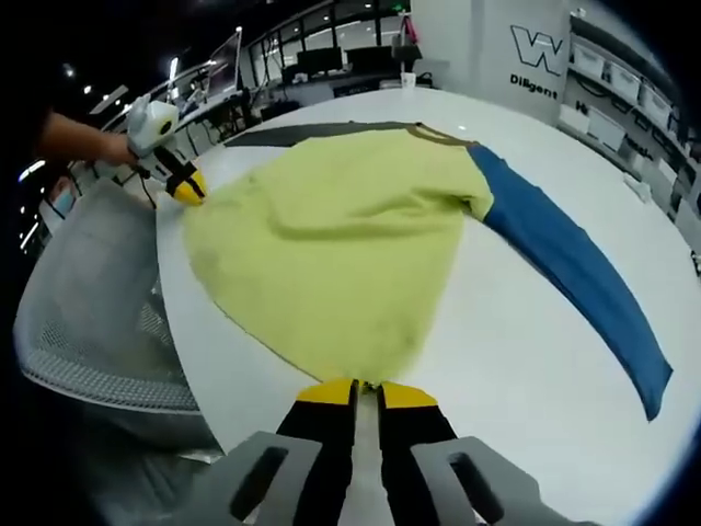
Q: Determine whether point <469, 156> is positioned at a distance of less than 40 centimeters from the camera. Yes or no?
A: Yes.
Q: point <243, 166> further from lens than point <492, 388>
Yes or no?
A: Yes.
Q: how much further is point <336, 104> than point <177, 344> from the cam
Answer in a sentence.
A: Point <336, 104> sits 43.8 centimeters further back.
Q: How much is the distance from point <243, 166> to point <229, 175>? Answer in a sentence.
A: I'd say 3.2 centimeters.
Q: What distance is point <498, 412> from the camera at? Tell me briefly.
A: 10.0 centimeters from the camera.
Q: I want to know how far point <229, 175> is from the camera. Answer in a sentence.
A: The depth is 31.8 centimeters.
